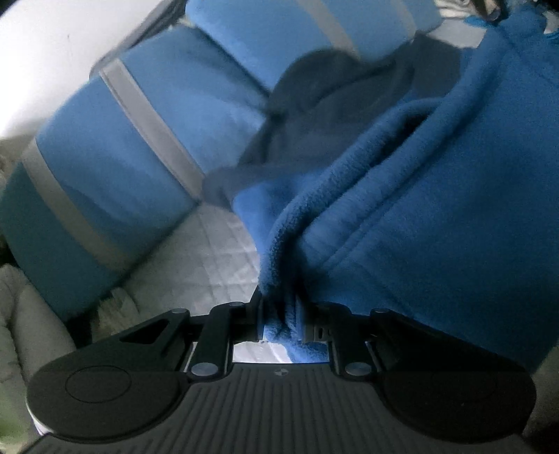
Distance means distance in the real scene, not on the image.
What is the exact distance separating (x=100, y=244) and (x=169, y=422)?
1.231ft

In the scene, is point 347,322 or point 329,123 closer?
point 347,322

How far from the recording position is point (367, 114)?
294mm

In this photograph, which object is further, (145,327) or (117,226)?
(117,226)

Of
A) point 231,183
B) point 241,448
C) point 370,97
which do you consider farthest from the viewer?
point 370,97

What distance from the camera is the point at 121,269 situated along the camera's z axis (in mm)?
347

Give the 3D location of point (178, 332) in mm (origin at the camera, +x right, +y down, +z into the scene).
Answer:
(-35, 34, 77)

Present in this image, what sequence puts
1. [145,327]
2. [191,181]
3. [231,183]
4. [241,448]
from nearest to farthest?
[241,448], [145,327], [231,183], [191,181]

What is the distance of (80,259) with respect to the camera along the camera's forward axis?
0.304 meters

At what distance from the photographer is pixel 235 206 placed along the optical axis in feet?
0.814

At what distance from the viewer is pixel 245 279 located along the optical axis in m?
0.267

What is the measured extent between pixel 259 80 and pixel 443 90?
290 mm

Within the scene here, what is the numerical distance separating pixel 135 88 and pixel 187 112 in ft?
0.318

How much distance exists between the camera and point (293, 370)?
6.1cm

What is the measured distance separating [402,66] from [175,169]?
1.285 feet

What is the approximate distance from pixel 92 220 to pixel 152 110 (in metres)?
0.184

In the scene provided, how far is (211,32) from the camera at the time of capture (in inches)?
13.02

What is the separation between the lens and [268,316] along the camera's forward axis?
0.392 ft

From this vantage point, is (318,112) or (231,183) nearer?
(231,183)

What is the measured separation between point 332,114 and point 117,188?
12.60 inches

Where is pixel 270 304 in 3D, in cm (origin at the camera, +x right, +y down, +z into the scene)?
(-0.5, 3.4, 11.8)

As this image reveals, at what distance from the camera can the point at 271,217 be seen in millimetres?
208

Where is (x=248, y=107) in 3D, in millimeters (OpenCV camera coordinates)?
(-50, -193, 361)
